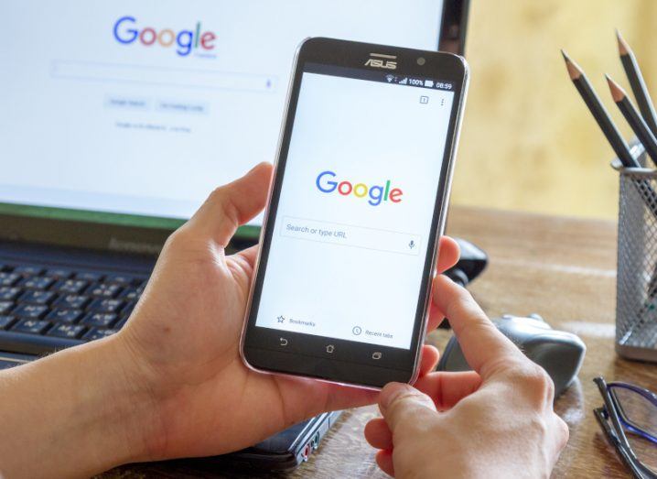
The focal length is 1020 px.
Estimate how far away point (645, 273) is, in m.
0.66
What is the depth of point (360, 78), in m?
0.58
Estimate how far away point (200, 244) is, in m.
0.55
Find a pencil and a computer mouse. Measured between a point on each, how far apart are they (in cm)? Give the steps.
Pencil: at (599, 113), depth ~ 64.5 cm
Computer mouse: at (534, 347), depth ~ 60.1 cm
Difference across the image ~ 15.2 cm
Depth difference = 64.5 - 60.1 = 4.4 cm
Straight-line distance = sqrt(difference across the image**2 + depth difference**2) = sqrt(15.2**2 + 4.4**2) = 15.8 cm
